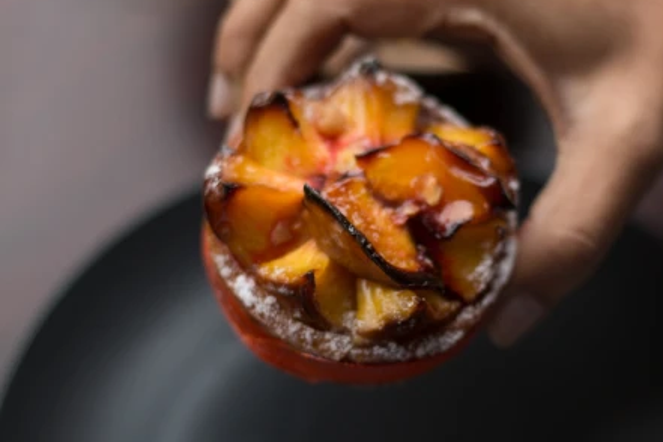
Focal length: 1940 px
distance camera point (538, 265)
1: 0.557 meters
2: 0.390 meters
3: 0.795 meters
1: 0.557 meters

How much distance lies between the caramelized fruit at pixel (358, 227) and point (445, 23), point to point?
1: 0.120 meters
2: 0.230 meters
1: 0.120 meters

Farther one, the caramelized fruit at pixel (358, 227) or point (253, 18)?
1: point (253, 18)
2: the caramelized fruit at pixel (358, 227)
1: point (253, 18)

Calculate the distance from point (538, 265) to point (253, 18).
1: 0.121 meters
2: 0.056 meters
1: 0.121 meters

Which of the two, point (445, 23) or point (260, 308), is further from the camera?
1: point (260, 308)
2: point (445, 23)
2: point (445, 23)

